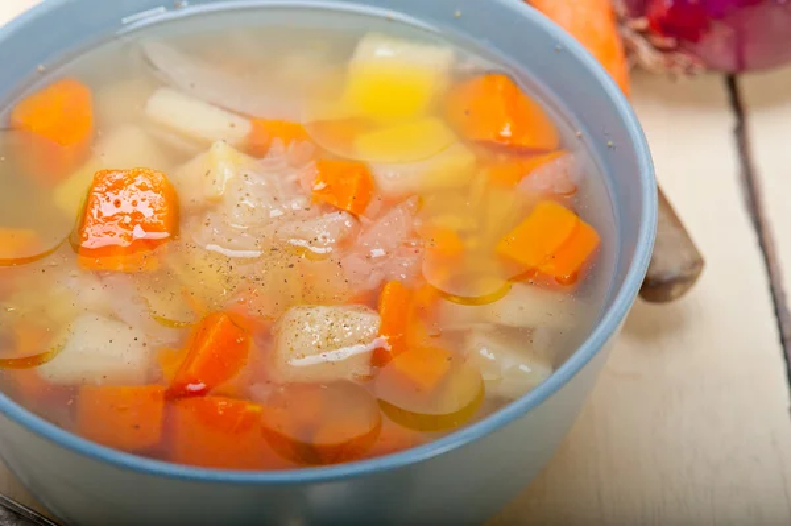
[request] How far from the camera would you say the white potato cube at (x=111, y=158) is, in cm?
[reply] Roughly 27.3 centimeters.
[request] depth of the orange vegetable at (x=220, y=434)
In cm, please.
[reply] Close to 23.0 centimeters.
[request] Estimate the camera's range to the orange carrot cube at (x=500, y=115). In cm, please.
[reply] Around 28.2 centimeters.
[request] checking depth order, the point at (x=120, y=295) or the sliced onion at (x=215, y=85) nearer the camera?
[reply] The point at (x=120, y=295) is closer.
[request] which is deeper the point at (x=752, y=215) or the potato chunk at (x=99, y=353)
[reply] The point at (x=752, y=215) is the farther one.
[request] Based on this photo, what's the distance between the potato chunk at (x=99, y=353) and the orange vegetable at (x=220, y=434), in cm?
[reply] roughly 2.7 centimeters
